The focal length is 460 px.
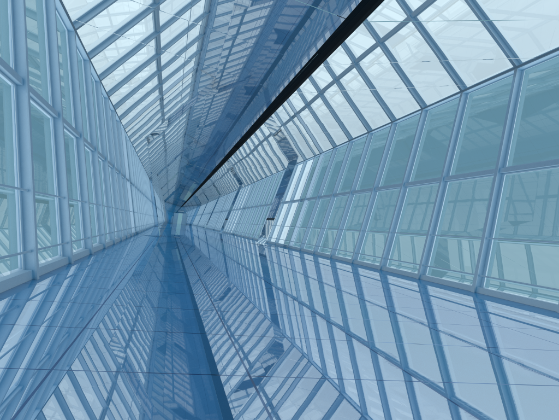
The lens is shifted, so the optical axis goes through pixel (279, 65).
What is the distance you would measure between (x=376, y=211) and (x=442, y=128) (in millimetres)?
11183

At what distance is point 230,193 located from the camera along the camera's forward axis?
5736 centimetres

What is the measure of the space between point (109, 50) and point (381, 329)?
8655 mm

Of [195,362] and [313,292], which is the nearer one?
[195,362]

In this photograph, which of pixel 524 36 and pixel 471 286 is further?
pixel 471 286

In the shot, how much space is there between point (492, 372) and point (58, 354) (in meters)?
2.69

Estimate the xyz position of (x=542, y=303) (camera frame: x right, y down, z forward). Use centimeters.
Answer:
(388, 350, 682)

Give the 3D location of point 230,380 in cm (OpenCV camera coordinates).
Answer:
(-25, 163, 239)

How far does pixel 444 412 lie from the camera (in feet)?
7.31

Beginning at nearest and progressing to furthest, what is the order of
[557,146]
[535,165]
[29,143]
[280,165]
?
[29,143] < [535,165] < [280,165] < [557,146]

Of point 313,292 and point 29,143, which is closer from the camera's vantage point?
point 29,143

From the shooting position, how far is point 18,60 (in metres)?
5.86

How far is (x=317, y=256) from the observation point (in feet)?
52.4

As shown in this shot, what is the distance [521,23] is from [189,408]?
696cm

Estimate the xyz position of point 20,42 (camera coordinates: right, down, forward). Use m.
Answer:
(-3.32, -0.30, 5.93)

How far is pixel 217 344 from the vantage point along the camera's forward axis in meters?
3.08

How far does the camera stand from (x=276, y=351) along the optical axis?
9.97 feet

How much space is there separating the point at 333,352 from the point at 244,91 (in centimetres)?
778

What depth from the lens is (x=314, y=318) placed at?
4367 millimetres

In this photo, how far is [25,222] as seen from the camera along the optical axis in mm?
5329

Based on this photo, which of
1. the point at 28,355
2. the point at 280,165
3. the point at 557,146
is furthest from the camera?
the point at 557,146

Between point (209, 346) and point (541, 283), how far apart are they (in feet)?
146

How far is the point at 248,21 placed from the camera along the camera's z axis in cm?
730
